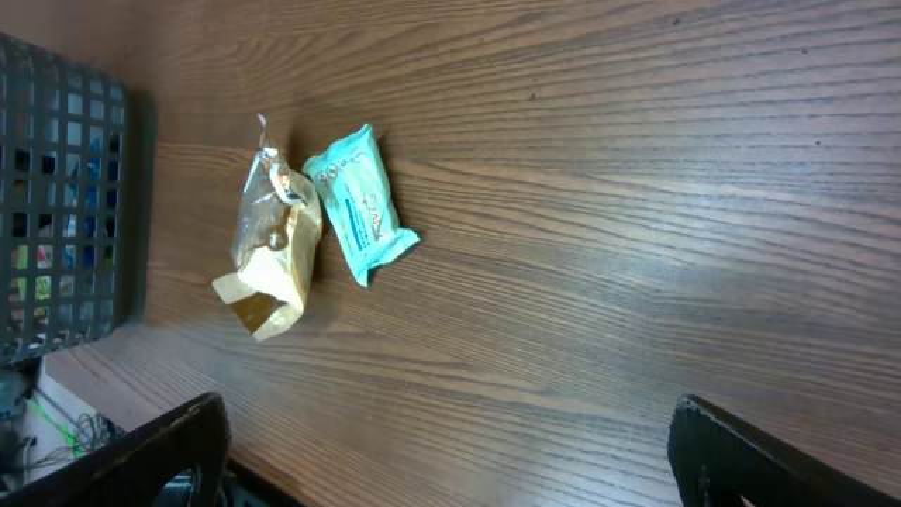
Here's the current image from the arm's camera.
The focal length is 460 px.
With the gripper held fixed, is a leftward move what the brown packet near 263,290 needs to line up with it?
Nope.
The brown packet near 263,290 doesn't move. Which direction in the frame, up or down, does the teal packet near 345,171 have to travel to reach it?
Down.
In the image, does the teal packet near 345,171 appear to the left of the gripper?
Yep.
